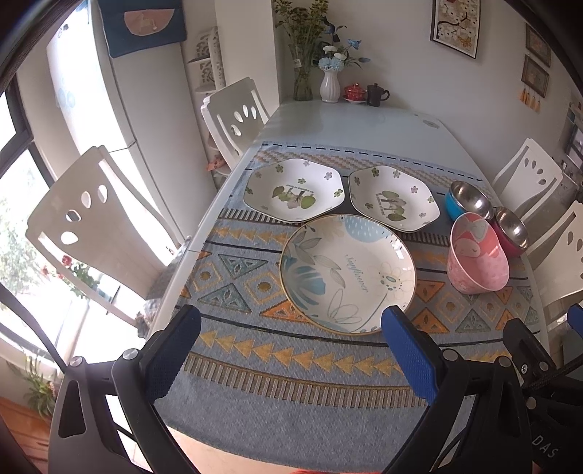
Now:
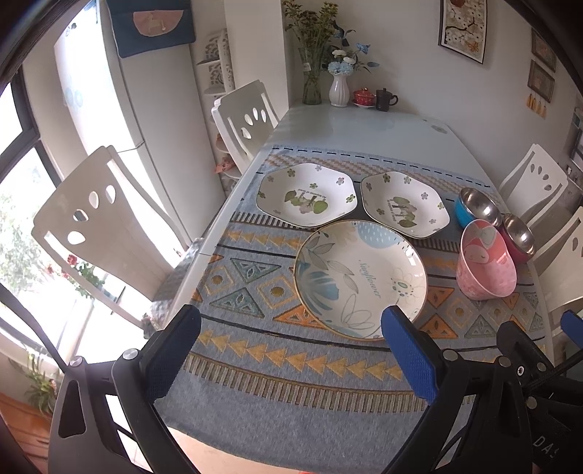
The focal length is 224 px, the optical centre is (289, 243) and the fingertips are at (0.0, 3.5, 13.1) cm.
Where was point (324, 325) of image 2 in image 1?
[310, 320]
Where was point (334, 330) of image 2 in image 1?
[320, 325]
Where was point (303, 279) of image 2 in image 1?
[289, 274]
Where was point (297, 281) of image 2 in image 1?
[283, 276]
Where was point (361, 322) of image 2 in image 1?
[348, 316]
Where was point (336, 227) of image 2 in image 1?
[322, 221]
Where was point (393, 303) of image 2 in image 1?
[383, 299]
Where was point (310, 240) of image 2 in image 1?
[297, 235]
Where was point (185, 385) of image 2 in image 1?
[176, 381]
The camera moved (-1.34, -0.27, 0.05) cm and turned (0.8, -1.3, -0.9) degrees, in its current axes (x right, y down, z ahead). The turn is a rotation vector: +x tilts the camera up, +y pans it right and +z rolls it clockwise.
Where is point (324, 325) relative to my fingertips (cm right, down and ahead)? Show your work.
Match in image 1: (310, 320)
Lens distortion: too large to triangulate
Depth by eye ≈ 25.8 cm
Right of the camera ≈ 4.3 cm
Down from the camera ≈ 10.0 cm
From the fingertips = (right, down, depth) − fingertips = (4.3, 10.0, 25.8) − (0.0, 3.5, 13.1) = (4.3, 6.5, 12.7) cm
Is that point where the fingertips would close? no
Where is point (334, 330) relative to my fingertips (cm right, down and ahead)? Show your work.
Match in image 1: (320, 325)
Lens distortion: too large to triangulate
Depth by eye ≈ 25.4 cm
Right of the camera ≈ 5.5 cm
Down from the camera ≈ 10.6 cm
From the fingertips = (right, down, depth) − fingertips = (5.5, 10.6, 25.4) − (0.0, 3.5, 13.1) = (5.5, 7.1, 12.3) cm
Is that point where the fingertips would close? no
